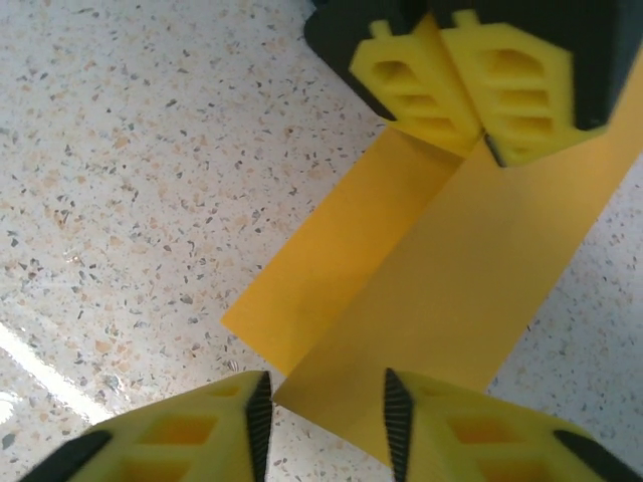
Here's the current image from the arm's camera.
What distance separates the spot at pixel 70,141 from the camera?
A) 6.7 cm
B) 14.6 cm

B

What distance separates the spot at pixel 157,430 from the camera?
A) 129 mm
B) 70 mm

B

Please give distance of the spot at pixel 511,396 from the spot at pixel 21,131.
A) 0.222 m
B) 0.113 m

A

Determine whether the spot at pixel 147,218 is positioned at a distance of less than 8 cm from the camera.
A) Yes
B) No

B

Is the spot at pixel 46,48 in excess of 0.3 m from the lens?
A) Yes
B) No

B

